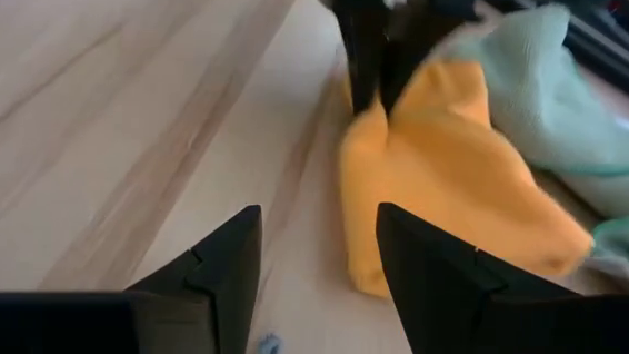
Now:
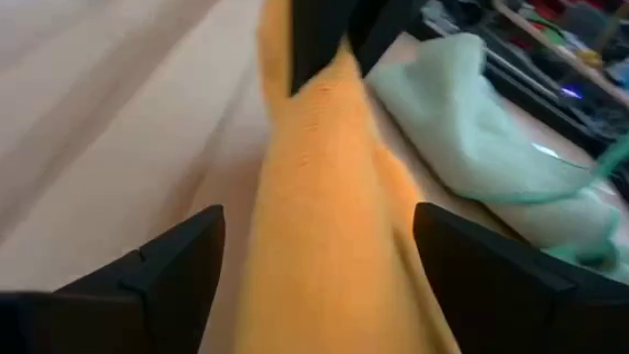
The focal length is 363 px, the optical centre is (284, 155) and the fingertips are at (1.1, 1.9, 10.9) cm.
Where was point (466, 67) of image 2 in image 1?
[548, 39]
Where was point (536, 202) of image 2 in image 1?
[610, 174]
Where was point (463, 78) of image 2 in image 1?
[545, 50]
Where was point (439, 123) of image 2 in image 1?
[517, 95]
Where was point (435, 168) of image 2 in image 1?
[512, 139]
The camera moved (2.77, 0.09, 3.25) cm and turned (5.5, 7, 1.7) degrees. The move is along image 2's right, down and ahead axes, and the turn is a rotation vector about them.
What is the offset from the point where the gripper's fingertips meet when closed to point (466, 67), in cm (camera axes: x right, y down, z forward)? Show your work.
Match in image 1: (548, 39)
Lens distortion: small, but the parallax is too slight for a reliable depth
Depth ≈ 26.7 cm
Right of the camera ≈ 13.5 cm
Down from the camera ≈ -6.6 cm
Offset = (right, down, depth) − fingertips = (13.5, -6.6, 26.7) − (1.1, 1.9, 10.9) = (12.4, -8.5, 15.8) cm
If I closed now, would that point be between the fingertips? no
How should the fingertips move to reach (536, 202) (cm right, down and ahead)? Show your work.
Match in image 1: (610, 174)
Lens distortion: small
With the camera's turn undone = (610, 174) rotated by (-5.5, -7, -1.7) degrees = (540, 198)
Parallax in x = 540 − 536 = 4 px, too small to triangulate
Depth ≈ 23.5 cm
Right of the camera ≈ 16.5 cm
Down from the camera ≈ 3.0 cm
Offset = (right, down, depth) − fingertips = (16.5, 3.0, 23.5) − (1.1, 1.9, 10.9) = (15.4, 1.1, 12.6) cm
If I closed now, would that point be between the fingertips? no
